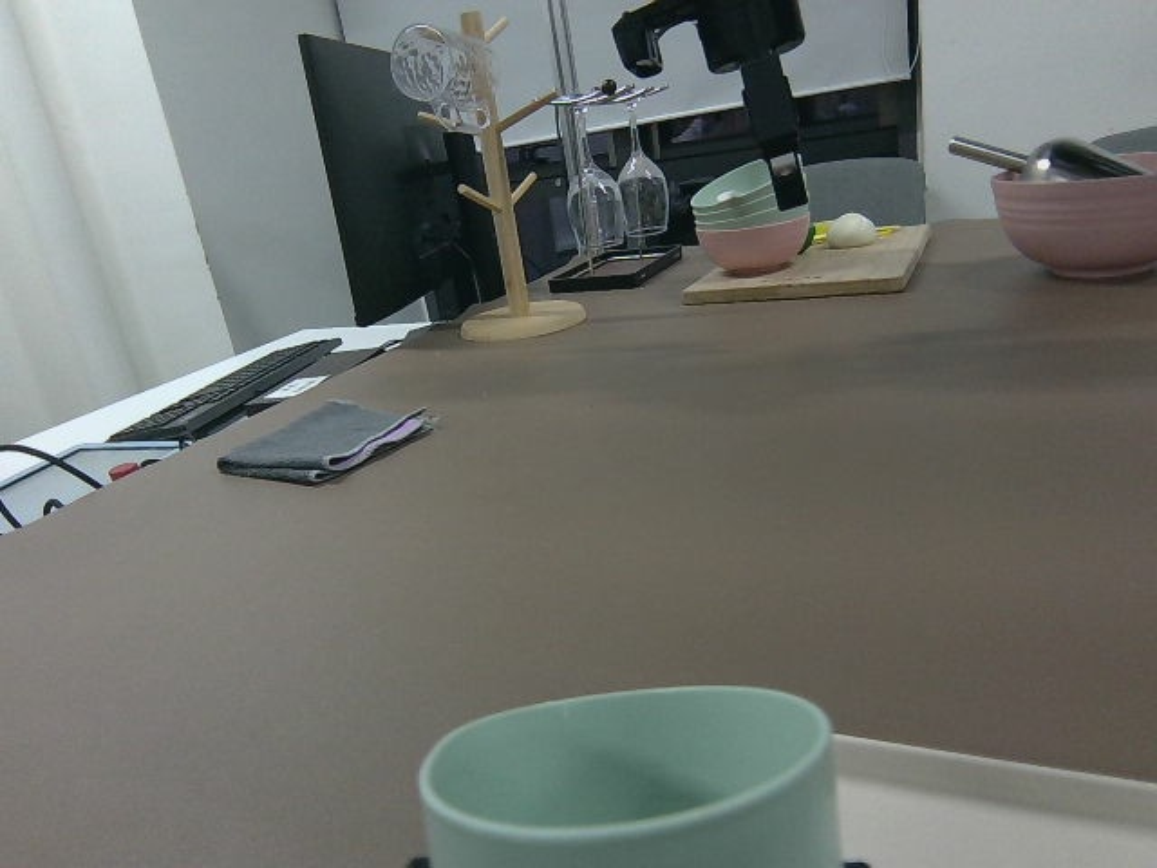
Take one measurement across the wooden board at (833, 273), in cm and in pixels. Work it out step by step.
True span ≈ 25.5 cm
Opposite edges: (699, 303), (921, 254)
Span in the image = √((921 - 699)² + (303 - 254)²) = 227 px
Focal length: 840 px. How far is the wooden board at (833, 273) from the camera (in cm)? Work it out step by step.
Depth = focal length × true span / span in the image = 840 × 25.5 / 227 = 94.4 cm
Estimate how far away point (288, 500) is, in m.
0.573
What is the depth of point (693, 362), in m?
0.733
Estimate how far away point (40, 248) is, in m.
2.283
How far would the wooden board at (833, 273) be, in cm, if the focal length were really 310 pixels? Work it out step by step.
Depth = focal length × true span / span in the image = 310 × 25.5 / 227 = 34.8 cm
